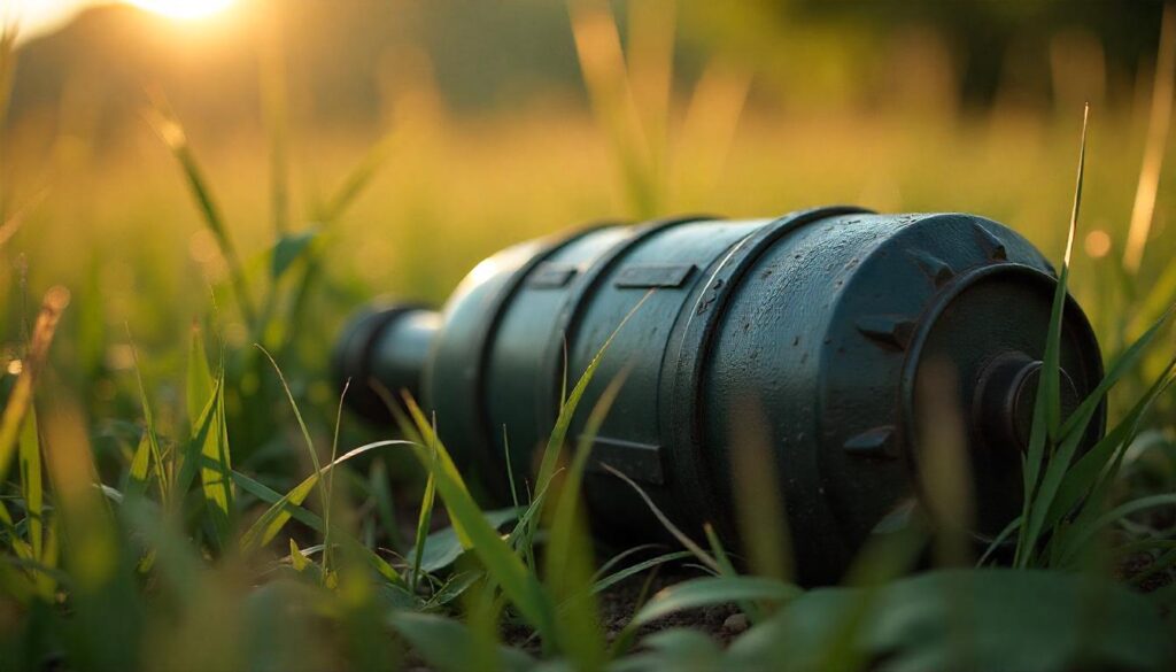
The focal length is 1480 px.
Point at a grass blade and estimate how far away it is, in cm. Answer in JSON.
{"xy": [1049, 389], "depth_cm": 39.5}
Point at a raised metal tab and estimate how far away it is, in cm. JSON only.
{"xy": [628, 460], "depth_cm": 45.8}
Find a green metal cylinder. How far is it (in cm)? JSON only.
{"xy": [741, 367], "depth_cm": 42.4}
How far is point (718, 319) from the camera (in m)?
0.44
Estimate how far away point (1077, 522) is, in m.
0.42
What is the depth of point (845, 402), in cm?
40.0
